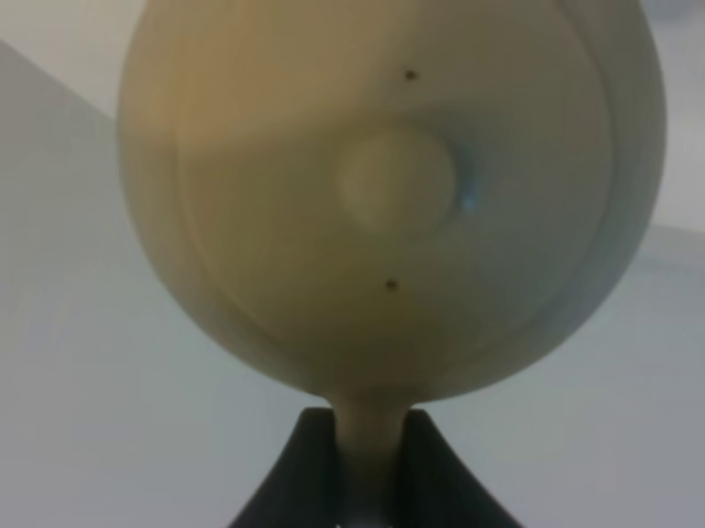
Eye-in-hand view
i need the depth for pixel (594, 417)
Give it in m. Answer: 0.404 m
what is distance of pixel (673, 471) to the camera
Give it in m. Answer: 0.394 m
How far back from the lens is pixel (202, 415), in m? Answer: 0.452 m
is pixel (98, 288) further away than 0.2 m from cam
Yes or no? Answer: Yes
Can you tell how far pixel (616, 405) is from the camera, in m? Answer: 0.399 m
How far is pixel (46, 270) from where the picture was taken, in m? Answer: 0.446 m
Would you say pixel (426, 460) sits under 0.2 m away from the camera? Yes or no? Answer: Yes
Tell me how far it is between pixel (426, 460) and pixel (98, 288). Give it in m. Answer: 0.395 m
